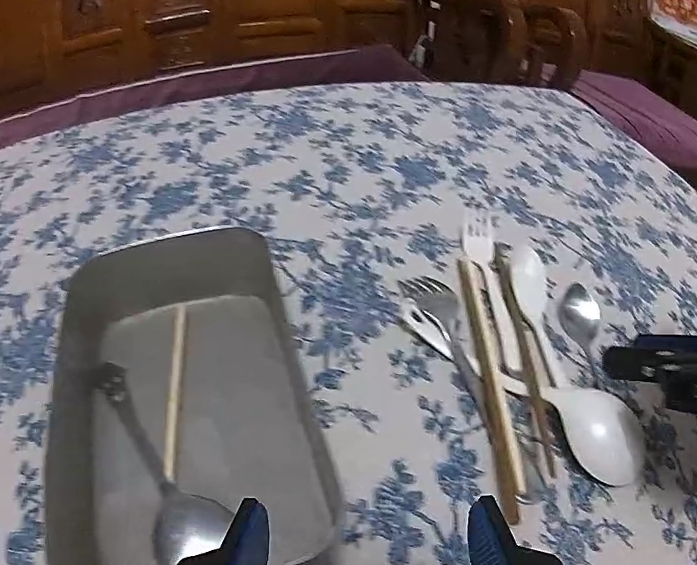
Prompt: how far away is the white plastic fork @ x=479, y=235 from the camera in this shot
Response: About 398 mm.

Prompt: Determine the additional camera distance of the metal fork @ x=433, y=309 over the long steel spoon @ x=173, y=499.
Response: About 97 mm.

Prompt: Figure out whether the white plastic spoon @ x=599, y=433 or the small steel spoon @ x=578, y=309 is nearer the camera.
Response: The white plastic spoon.

